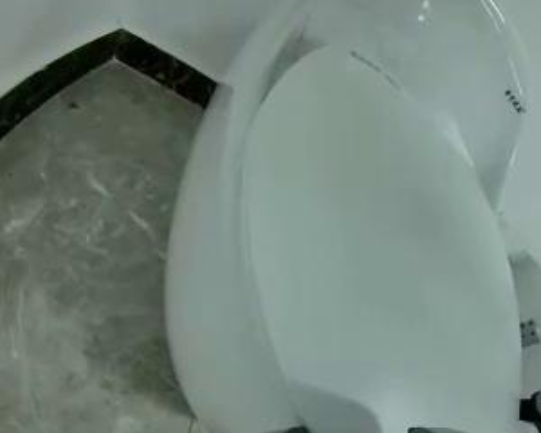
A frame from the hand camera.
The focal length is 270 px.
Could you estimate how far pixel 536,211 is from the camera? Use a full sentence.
Pixel 536,211 is at a depth of 642 millimeters.

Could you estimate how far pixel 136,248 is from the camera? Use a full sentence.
Pixel 136,248 is at a depth of 547 millimeters.

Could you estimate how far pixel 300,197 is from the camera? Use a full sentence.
Pixel 300,197 is at a depth of 150 millimeters.

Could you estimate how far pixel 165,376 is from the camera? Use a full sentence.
Pixel 165,376 is at a depth of 436 millimeters.

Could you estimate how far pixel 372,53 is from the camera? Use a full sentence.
Pixel 372,53 is at a depth of 304 millimeters.

